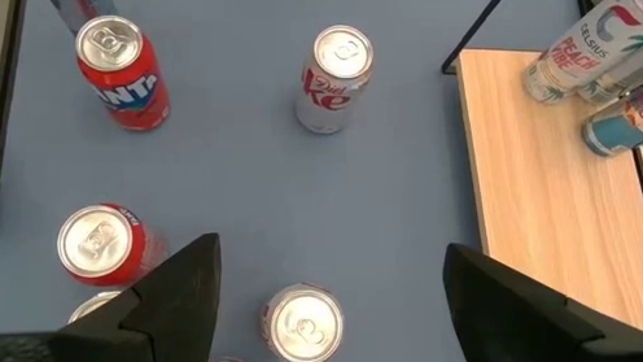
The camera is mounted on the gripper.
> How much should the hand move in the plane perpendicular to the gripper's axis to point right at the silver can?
left 0.3 in; down 6.1 in
